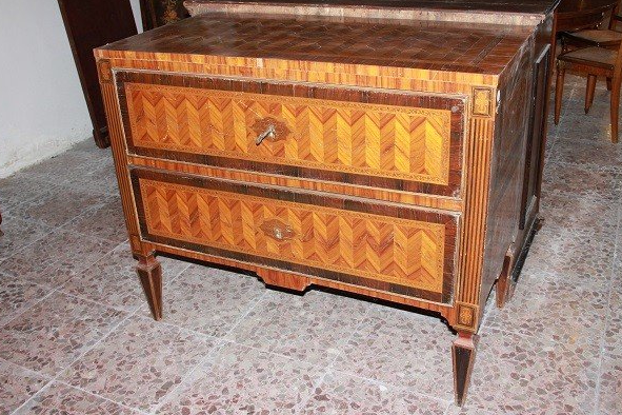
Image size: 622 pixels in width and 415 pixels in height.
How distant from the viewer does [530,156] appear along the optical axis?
7.63 feet

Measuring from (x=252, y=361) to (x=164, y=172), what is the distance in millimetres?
701

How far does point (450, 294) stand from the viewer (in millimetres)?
1752

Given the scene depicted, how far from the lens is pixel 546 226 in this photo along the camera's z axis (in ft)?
9.56

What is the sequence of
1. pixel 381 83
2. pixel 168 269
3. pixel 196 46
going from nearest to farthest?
pixel 381 83
pixel 196 46
pixel 168 269

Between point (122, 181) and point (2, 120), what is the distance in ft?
6.73

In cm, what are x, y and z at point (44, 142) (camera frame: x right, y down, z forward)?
(-165, -40, 404)

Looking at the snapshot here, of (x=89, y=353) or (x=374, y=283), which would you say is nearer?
(x=374, y=283)

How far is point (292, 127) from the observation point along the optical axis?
69.2 inches

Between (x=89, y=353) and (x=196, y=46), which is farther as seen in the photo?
(x=89, y=353)

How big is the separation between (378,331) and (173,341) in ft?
2.39

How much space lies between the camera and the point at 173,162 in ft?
6.55

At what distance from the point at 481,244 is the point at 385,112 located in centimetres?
42

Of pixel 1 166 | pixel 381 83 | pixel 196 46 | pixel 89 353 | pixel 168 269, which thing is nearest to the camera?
pixel 381 83

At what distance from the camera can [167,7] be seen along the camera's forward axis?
14.1 ft

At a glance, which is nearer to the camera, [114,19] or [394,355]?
[394,355]

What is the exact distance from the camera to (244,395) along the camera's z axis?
6.70 feet

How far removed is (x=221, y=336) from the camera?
2329 mm

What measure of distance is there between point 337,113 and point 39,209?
2253mm

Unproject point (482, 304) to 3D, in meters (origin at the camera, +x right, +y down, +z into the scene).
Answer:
(0.48, 0.27, 1.78)

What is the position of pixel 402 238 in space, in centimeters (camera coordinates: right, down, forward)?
(25, 8, 174)

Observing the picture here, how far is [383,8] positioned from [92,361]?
1.54m

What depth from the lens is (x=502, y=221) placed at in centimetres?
194
